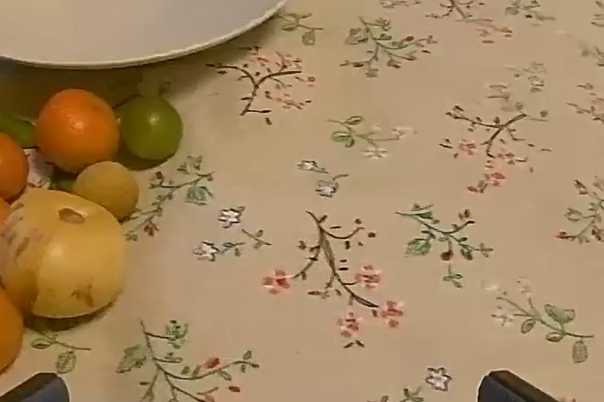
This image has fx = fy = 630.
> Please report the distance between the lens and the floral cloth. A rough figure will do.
In this image, the depth of the floral cloth is roughly 0.28 m.
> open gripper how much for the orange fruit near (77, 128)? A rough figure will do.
The real width of the orange fruit near (77, 128) is roughly 0.04 m.
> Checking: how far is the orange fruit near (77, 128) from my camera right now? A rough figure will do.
The depth of the orange fruit near (77, 128) is 0.25 m.
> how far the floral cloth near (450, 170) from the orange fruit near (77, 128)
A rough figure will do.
From the floral cloth near (450, 170) to the orange fruit near (77, 128) it is 0.17 m.
